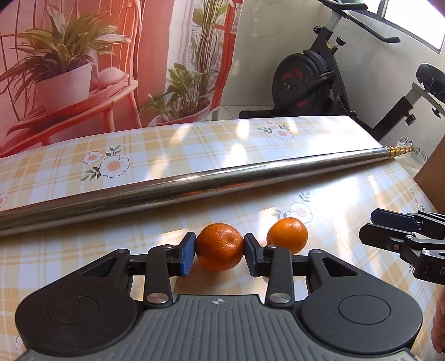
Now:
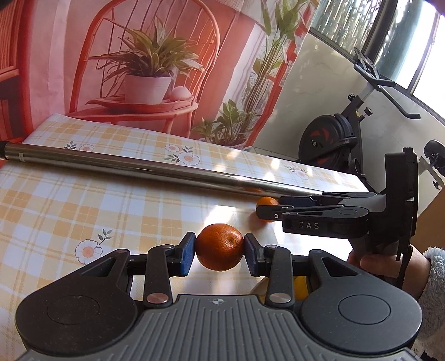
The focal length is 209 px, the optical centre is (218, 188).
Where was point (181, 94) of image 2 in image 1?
[111, 77]
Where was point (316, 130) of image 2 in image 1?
[287, 72]
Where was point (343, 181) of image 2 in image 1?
[337, 128]
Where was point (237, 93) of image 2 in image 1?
[183, 54]
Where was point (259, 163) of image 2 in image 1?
[218, 136]
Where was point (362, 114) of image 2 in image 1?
[334, 45]
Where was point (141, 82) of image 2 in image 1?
[55, 83]
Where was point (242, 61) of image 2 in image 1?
[177, 15]
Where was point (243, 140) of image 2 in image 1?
[206, 103]
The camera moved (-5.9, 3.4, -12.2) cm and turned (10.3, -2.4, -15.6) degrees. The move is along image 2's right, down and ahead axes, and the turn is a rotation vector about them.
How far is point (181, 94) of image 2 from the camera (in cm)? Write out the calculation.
Match in image 1: (111, 77)
Lens distortion: too large to triangulate
Estimated depth ≈ 58.8 cm
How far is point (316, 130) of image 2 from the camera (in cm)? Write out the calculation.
Match in image 1: (287, 72)
Lens distortion: too large to triangulate
Estimated depth ≈ 129.6 cm
